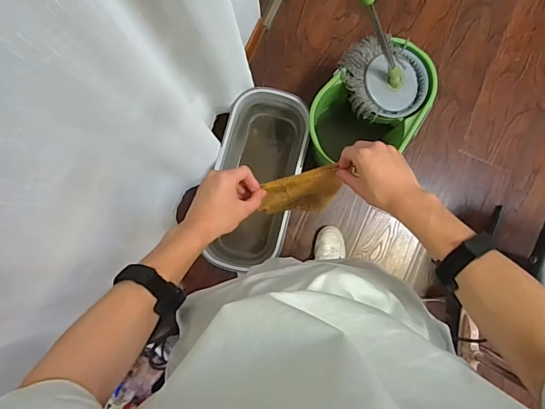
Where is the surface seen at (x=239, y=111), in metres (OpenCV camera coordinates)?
(-0.098, -0.285, 1.247)

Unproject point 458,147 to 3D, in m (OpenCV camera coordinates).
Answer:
(0.646, -0.198, 1.366)

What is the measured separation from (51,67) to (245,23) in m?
0.885

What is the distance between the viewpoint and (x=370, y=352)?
328 millimetres

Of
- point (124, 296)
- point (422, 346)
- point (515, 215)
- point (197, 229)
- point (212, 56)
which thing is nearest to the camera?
point (422, 346)

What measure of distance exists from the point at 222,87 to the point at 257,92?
0.650 feet

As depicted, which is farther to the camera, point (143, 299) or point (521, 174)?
point (521, 174)

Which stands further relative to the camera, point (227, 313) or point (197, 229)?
point (197, 229)

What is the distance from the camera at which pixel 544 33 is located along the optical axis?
4.495 feet

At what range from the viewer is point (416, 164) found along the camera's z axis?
53.57 inches

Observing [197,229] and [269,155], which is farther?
[269,155]

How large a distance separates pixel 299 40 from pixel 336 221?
647 millimetres

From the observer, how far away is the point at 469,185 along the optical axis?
4.457ft

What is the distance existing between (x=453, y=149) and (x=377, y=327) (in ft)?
3.859

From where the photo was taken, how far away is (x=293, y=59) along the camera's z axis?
1408 mm

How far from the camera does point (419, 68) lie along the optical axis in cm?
112.3

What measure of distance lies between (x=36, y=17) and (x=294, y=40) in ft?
3.802

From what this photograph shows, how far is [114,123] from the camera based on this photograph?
2.389 feet

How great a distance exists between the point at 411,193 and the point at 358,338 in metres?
0.210

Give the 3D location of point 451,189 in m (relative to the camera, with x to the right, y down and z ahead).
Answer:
(0.614, -0.052, 1.352)

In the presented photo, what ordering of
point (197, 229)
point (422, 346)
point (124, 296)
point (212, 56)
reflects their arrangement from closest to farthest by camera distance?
1. point (422, 346)
2. point (124, 296)
3. point (197, 229)
4. point (212, 56)

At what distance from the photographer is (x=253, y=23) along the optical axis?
131.3 centimetres

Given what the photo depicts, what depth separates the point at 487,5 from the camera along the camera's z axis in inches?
53.80
